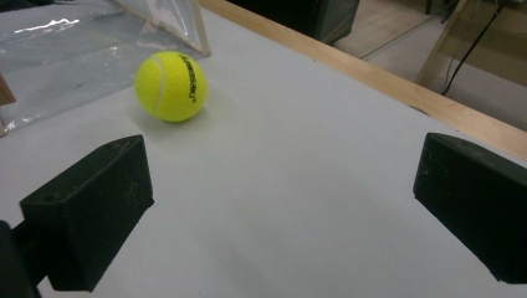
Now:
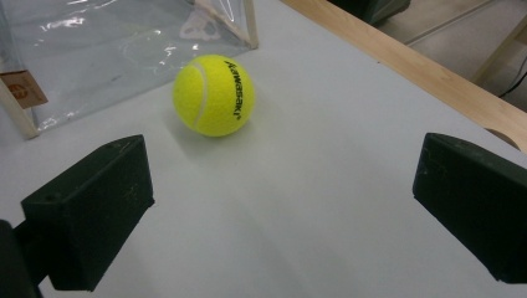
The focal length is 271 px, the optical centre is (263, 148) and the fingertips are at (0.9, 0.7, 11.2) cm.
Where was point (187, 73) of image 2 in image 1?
[146, 65]
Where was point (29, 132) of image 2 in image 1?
out of view
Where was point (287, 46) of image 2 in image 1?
[236, 53]
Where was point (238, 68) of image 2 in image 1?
[190, 60]
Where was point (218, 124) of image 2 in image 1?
[176, 106]
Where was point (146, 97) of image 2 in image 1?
[110, 98]
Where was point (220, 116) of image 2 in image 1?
[178, 98]
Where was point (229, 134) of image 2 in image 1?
[187, 119]
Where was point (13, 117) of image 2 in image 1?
out of view
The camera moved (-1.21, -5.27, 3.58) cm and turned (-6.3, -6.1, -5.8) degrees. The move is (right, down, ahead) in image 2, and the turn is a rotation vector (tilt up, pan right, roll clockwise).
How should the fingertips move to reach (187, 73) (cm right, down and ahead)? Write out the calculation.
Match in image 1: (146, 65)
Lens distortion: small
With the camera's turn undone = (146, 65) rotated by (6.3, 6.1, 5.8) degrees = (185, 25)
Parallax in y = 25 - 73 = -48 px
Pixels from centre = 25 - 148 = -123 px
Depth = (focal length × move down - pixels from centre × move ahead) / parallax = (271 × (-5.27) - (-123) × 3.58) / (-48) = (-1428.17 - (-440.34)) / (-48) = -987.83 / (-48) = 20.6 cm
Right of the camera = (x - centre x) × depth / focal length = (187 - 263) × 20.6 / 271 = -5.8 cm
Down from the camera = (y - centre y) × depth / focal length = (73 - 148) × 20.6 / 271 = -5.7 cm
Offset = (right, down, depth) - fingertips = (-5.8, -5.7, 20.6) - (0.9, 0.7, 11.2) = (-6.7, -6.4, 9.4) cm
Would closing now pinch that exact spot? no
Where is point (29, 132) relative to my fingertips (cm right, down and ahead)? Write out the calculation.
Match in image 1: out of view, so can't triangulate
Depth ≈ 22.4 cm
Right of the camera ≈ -19.5 cm
Down from the camera ≈ -1.4 cm
Offset = (right, down, depth) - fingertips = (-19.5, -1.4, 22.4) - (0.9, 0.7, 11.2) = (-20.4, -2.1, 11.2) cm
Would closing now pinch that exact spot? no
